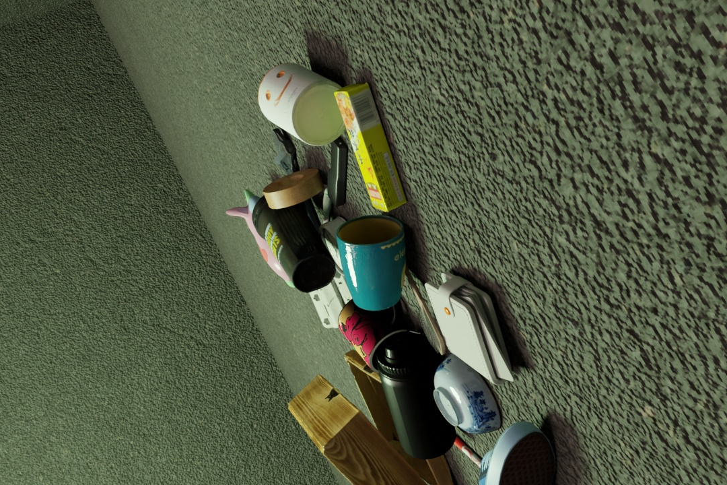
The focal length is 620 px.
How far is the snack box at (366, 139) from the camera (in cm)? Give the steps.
Opposite edges: (350, 85), (391, 210)
Actual span across the view ≈ 15.3 cm
Span in pixels = √((391 − 350)² + (210 − 85)²) = 132 px
Depth = focal length × actual span ÷ span in pixels = 620 × 15.3 ÷ 132 = 71.9 cm
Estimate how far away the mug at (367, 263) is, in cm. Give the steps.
Opposite edges: (371, 215), (371, 311)
Actual span across the view ≈ 12.4 cm
Span in pixels = 311 − 215 = 96 px
Depth = focal length × actual span ÷ span in pixels = 620 × 12.4 ÷ 96 = 80.1 cm
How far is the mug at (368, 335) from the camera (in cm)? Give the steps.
Opposite edges: (353, 348), (402, 304)
Actual span across the view ≈ 10.0 cm
Span in pixels = √((402 − 353)² + (348 − 304)²) = 66 px
Depth = focal length × actual span ÷ span in pixels = 620 × 10.0 ÷ 66 = 93.9 cm
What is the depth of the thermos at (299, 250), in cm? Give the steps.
Opposite edges: (264, 197), (314, 290)
Actual span across the view ≈ 17.4 cm
Span in pixels = √((314 − 264)² + (290 − 197)²) = 106 px
Depth = focal length × actual span ÷ span in pixels = 620 × 17.4 ÷ 106 = 101.8 cm
